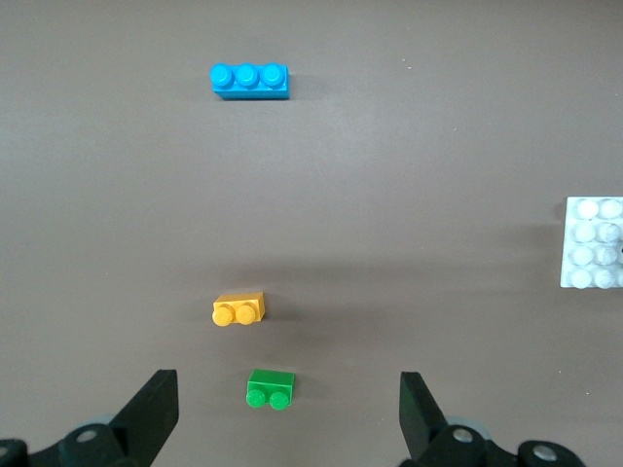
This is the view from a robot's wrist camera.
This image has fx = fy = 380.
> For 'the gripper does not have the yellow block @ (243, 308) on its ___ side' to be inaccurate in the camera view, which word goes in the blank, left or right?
left
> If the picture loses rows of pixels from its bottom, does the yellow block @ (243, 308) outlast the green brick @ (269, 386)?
yes
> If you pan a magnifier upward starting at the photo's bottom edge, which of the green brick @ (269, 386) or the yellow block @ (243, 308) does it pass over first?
the green brick
